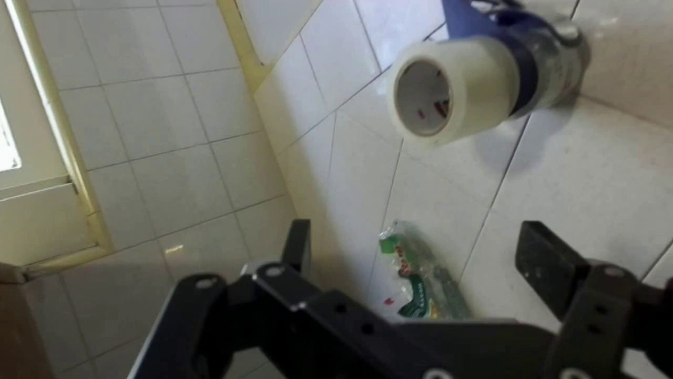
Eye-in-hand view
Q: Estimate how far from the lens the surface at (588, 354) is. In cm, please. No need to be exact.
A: 7 centimetres
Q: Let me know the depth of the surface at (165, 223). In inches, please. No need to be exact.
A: 21 inches
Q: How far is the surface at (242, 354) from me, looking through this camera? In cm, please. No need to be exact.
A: 54 centimetres
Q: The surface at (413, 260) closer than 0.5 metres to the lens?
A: Yes
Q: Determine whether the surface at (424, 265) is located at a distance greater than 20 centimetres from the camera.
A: Yes
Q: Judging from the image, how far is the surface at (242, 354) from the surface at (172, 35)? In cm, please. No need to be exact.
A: 48 centimetres
